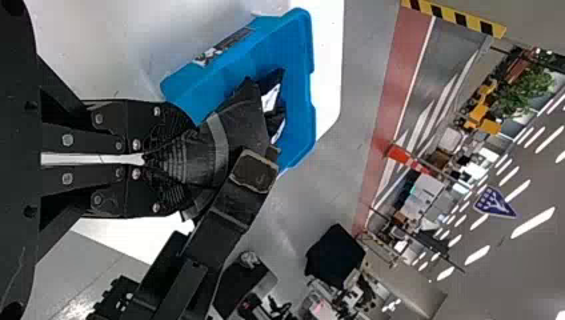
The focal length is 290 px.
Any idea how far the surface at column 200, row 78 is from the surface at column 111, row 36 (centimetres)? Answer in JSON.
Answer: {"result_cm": 10}
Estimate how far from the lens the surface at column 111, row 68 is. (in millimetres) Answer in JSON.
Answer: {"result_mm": 315}
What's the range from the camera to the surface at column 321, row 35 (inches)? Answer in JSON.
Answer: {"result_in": 22}
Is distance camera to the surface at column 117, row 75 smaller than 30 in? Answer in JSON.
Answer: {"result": true}
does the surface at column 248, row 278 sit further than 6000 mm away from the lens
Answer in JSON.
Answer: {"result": false}
